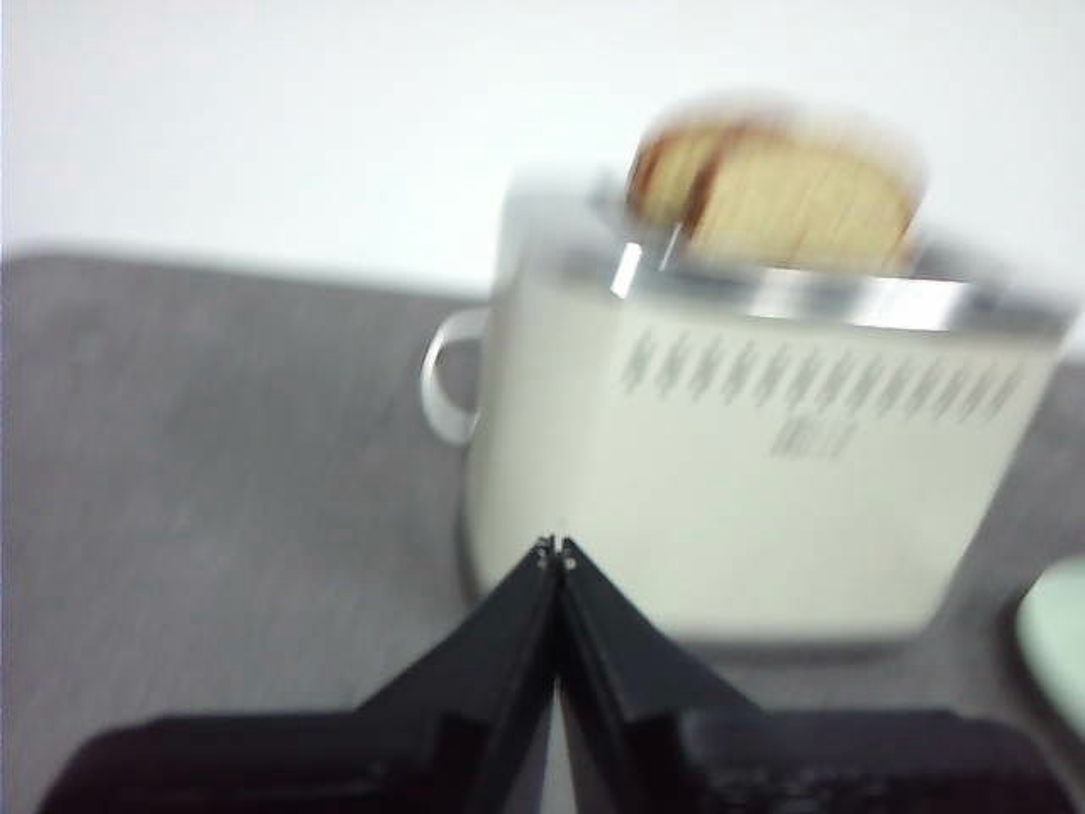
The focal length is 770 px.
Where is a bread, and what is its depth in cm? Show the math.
Position in the image: (777, 190)
Edges: (631, 179), (917, 203)
Span in pixels = √((917 - 631)² + (203 - 179)²) = 287 px
Actual span ≈ 12.6 cm
Depth = focal length × actual span / span in pixels = 770 × 12.6 / 287 = 33.8 cm
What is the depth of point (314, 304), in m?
0.705
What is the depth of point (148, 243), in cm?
71.8
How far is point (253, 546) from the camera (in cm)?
39.2
